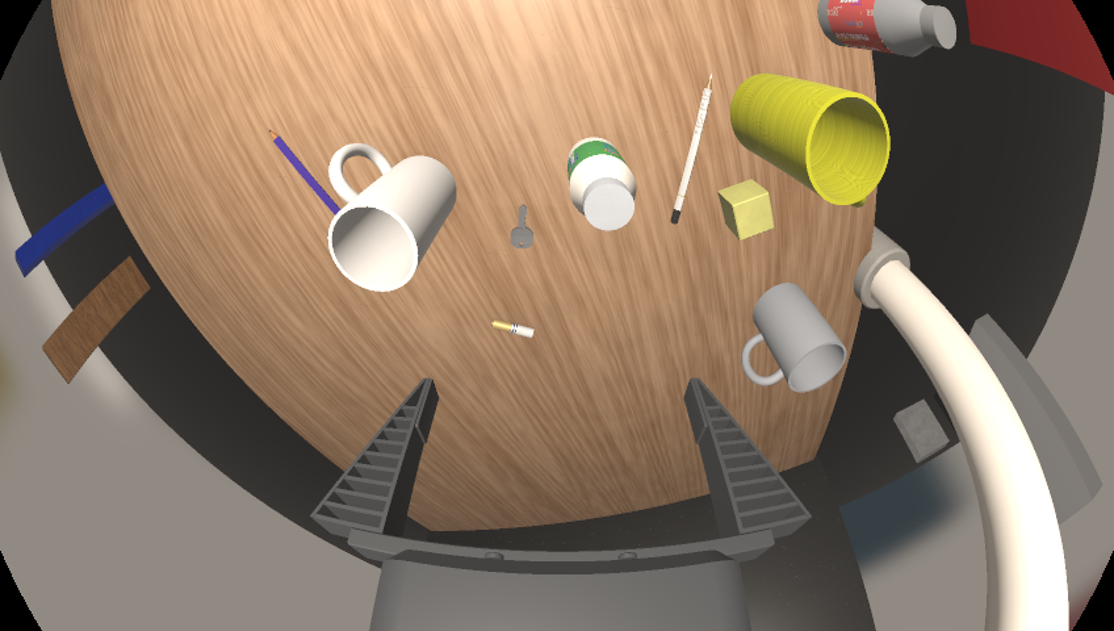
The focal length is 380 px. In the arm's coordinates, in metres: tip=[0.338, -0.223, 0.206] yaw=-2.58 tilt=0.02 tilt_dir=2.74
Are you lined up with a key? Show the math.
Key: at (522, 232)
Going straight down, the gripper lands at: (558, 199)
Gap right in the image ≈ -0.033 m
Gap up in the image ≈ -0.030 m
Image right, in the arm's axes = (cos(yaw), sin(yaw)) = (cos(-2.58), sin(-2.58)) = (-0.846, -0.533)
Image up, in the arm's axes = (-sin(yaw), cos(yaw)) = (0.533, -0.846)
Move = gap right * image right + gap up * image up = -0.033 * (-0.846, -0.533) + (-0.030) * (0.533, -0.846) = (0.012, 0.043) m
Target = tip + move = (0.338, -0.223) + (0.012, 0.043) = (0.350, -0.180) m
Distance to move = sqrt(0.012^2 + 0.043^2) = 0.045 m
Lined up (within 0.02 m)? 0.045 >= 0.02, so no
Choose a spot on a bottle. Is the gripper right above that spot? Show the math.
Bottle: at (601, 183)
Going straight down, the gripper lands at: (558, 199)
Gap right in the image ≈ 0.024 m
Gap up in the image ≈ 0.048 m
Image right, in the arm's axes = (cos(yaw), sin(yaw)) = (cos(-2.58), sin(-2.58)) = (-0.846, -0.533)
Image up, in the arm's axes = (-sin(yaw), cos(yaw)) = (0.533, -0.846)
Move = gap right * image right + gap up * image up = 0.024 * (-0.846, -0.533) + 0.048 * (0.533, -0.846) = (0.005, -0.053) m
Target = tip + move = (0.338, -0.223) + (0.005, -0.053) = (0.343, -0.276) m
Distance to move = sqrt(0.005^2 + (-0.053)^2) = 0.053 m
Lined up (within 0.02 m)? 0.053 >= 0.02, so no
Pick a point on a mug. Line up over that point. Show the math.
Mug: at (377, 234)
Going straight down, the gripper lands at: (558, 199)
Gap right in the image ≈ -0.147 m
Gap up in the image ≈ -0.003 m
Image right, in the arm's axes = (cos(yaw), sin(yaw)) = (cos(-2.58), sin(-2.58)) = (-0.846, -0.533)
Image up, in the arm's axes = (-sin(yaw), cos(yaw)) = (0.533, -0.846)
Move = gap right * image right + gap up * image up = -0.147 * (-0.846, -0.533) + (-0.003) * (0.533, -0.846) = (0.123, 0.081) m
Target = tip + move = (0.338, -0.223) + (0.123, 0.081) = (0.461, -0.142) m
Distance to move = sqrt(0.123^2 + 0.081^2) = 0.147 m
Lined up to begin with (within 0.02 m)? 0.147 >= 0.02, so no
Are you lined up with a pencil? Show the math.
Pencil: at (692, 151)
Going straight down, the gripper lands at: (558, 199)
Gap right in the image ≈ 0.111 m
Gap up in the image ≈ 0.049 m
Image right, in the arm's axes = (cos(yaw), sin(yaw)) = (cos(-2.58), sin(-2.58)) = (-0.846, -0.533)
Image up, in the arm's axes = (-sin(yaw), cos(yaw)) = (0.533, -0.846)
Move = gap right * image right + gap up * image up = 0.111 * (-0.846, -0.533) + 0.049 * (0.533, -0.846) = (-0.068, -0.101) m
Target = tip + move = (0.338, -0.223) + (-0.068, -0.101) = (0.270, -0.324) m
Distance to move = sqrt((-0.068)^2 + (-0.101)^2) = 0.122 m
Lined up (within 0.02 m)? 0.122 >= 0.02, so no
